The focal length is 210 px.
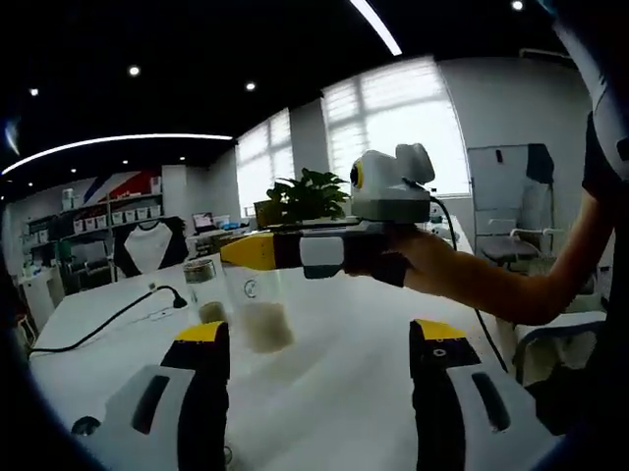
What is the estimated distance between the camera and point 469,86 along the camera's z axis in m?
1.358

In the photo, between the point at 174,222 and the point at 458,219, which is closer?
the point at 174,222

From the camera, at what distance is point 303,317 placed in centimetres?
34.0

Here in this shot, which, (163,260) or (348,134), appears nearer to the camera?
(163,260)

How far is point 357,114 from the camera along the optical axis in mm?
2317

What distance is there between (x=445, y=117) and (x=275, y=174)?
273.8cm

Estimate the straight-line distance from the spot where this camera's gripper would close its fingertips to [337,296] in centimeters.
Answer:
29.8

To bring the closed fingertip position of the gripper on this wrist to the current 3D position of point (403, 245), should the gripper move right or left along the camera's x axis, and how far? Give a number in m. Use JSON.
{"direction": "right", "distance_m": 0.074}

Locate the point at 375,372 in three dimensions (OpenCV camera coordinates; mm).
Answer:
(62, 157, 188)

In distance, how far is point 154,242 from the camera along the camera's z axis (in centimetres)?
84.9

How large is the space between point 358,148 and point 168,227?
2.246 m

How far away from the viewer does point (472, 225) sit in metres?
1.697

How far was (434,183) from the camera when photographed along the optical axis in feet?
6.394

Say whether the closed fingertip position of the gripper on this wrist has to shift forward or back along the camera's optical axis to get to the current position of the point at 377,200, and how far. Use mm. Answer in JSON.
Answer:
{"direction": "forward", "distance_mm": 34}

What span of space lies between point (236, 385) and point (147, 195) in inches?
200.29

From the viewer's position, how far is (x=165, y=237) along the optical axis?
0.885m

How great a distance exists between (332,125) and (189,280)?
2805 mm

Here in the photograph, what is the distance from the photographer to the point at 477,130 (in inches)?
58.04

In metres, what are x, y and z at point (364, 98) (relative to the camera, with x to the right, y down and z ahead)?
(0.554, -1.726, 2.205)

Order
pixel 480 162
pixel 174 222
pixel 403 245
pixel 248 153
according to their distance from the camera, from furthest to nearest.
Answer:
pixel 248 153 → pixel 480 162 → pixel 174 222 → pixel 403 245

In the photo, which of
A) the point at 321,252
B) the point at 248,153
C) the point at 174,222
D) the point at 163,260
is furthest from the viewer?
the point at 248,153

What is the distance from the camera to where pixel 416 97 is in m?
1.820

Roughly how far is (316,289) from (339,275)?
0.104 metres

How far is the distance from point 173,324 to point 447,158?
2421mm

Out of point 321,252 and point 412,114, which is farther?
point 412,114

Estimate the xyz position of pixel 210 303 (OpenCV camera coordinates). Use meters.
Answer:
(-0.175, 0.112, 0.281)

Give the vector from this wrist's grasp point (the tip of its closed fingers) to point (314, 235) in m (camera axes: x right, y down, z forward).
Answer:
(-0.002, -0.049, 0.022)
